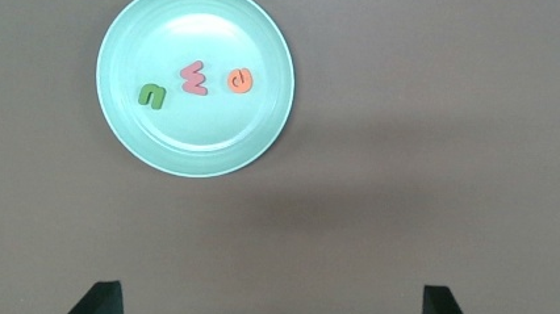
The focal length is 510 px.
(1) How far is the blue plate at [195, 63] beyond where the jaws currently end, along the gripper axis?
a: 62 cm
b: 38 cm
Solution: b
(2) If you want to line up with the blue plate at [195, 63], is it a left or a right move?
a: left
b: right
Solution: a
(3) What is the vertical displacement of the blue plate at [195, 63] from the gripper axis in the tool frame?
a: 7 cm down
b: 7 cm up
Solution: b
